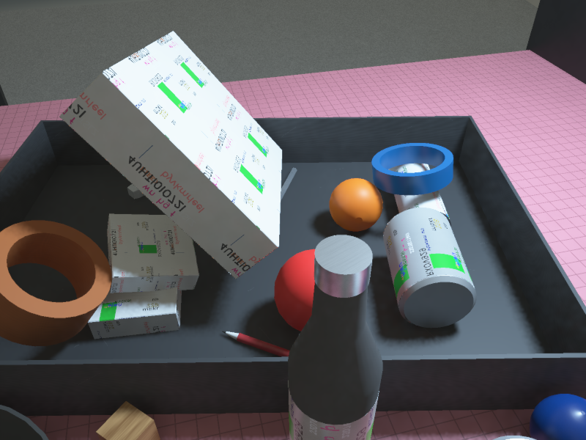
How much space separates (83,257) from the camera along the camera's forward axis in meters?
0.492

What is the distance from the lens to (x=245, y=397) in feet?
1.404

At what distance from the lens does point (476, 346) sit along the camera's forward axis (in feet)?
1.616

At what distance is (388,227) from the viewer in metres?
0.551

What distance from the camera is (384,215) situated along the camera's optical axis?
0.651 metres

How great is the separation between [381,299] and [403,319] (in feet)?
0.107

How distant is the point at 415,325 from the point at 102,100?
36.0 cm

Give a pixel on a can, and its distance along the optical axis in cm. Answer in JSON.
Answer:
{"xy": [428, 269], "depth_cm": 47.3}

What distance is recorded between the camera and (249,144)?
0.597 metres

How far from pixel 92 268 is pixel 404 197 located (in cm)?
35.7

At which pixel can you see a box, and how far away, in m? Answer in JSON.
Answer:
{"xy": [187, 149], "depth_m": 0.435}

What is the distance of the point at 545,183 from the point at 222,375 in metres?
0.538

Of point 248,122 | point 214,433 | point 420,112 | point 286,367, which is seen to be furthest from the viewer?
point 420,112

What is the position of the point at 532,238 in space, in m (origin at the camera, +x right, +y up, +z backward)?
(0.248, -0.019, -0.525)

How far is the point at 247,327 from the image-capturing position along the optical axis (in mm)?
512

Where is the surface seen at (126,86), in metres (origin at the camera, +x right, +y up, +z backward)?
(-0.136, 0.109, -0.414)

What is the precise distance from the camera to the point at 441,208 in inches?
22.88

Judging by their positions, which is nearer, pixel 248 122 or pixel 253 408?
pixel 253 408

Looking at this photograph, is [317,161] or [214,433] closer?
[214,433]
